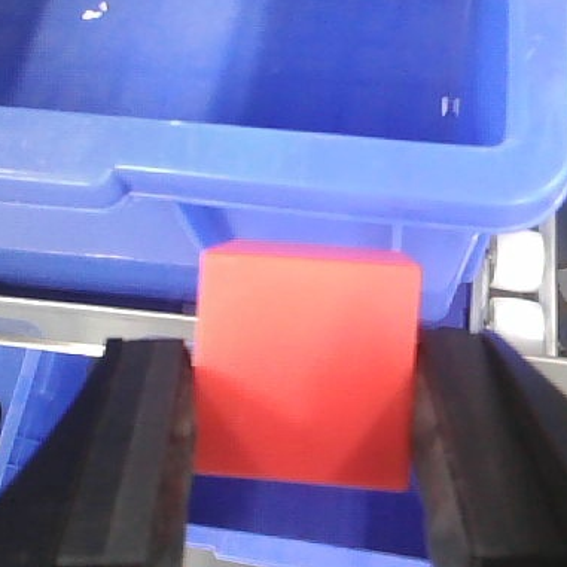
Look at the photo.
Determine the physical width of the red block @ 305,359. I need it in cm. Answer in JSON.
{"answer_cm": 3.3}

